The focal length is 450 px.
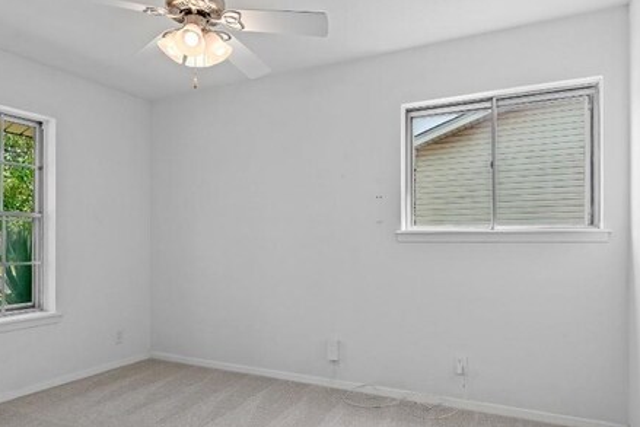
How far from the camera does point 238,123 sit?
408 cm

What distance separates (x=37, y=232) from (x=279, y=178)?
2042 millimetres

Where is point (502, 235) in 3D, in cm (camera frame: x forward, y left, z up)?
(302, -122, -15)

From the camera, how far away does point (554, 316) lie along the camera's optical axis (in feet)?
9.34

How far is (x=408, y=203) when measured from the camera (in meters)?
3.43

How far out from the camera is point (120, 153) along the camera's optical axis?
14.0 feet

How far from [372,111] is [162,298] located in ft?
8.90

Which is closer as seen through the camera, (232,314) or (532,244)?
(532,244)

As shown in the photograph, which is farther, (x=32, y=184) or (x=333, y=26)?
(x=32, y=184)

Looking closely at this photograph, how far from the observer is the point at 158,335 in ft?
14.6

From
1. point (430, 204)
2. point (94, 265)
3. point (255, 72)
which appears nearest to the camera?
point (255, 72)

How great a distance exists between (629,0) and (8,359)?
15.6 ft

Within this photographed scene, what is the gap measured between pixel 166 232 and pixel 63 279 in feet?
3.32

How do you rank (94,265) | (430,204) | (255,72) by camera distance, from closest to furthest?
(255,72) → (430,204) → (94,265)

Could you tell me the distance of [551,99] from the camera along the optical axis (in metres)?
3.04

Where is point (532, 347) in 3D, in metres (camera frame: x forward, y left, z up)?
(2.90, -1.38, -0.87)

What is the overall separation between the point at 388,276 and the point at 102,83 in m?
3.03

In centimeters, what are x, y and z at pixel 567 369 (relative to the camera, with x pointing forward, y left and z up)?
(280, -156, -98)

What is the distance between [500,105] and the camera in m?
3.19

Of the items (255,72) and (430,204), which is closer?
(255,72)

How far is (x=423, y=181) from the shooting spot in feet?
11.2

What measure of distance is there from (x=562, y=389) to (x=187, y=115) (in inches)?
150

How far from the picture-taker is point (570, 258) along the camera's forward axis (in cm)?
282
